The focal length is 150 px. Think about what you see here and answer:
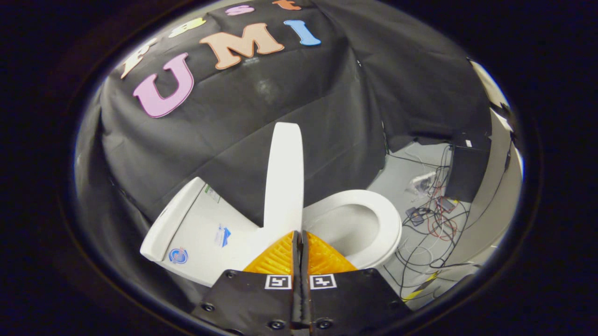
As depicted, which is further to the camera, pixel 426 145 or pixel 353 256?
pixel 426 145

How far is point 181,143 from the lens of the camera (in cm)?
46.3

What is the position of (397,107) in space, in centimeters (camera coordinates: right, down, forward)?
(75.5, -61.1, 93.1)

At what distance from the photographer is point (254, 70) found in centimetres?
49.3

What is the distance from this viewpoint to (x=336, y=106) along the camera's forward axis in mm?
781

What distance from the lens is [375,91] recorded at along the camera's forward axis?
0.92m

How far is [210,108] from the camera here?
19.09 inches

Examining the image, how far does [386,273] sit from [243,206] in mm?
755

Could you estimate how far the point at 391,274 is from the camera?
43.7 cm

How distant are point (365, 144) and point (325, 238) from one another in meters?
0.72

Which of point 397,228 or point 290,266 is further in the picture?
point 397,228

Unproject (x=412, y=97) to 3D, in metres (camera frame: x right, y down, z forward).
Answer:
(0.856, -0.687, 0.806)

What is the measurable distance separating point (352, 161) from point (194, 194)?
83.6cm

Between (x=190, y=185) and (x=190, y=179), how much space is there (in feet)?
0.73

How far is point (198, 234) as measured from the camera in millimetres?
281

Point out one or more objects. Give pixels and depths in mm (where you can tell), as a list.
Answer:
- black box [466,170]
- pale wall panel [501,187]
- white tank [196,228]: 285 mm
- open seat ring [390,223]
- bowl [348,228]: 488 mm
- white toilet lid [283,177]

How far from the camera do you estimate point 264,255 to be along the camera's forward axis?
0.10 m

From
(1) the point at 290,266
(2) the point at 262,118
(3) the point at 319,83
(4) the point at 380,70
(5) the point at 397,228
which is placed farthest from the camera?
(4) the point at 380,70
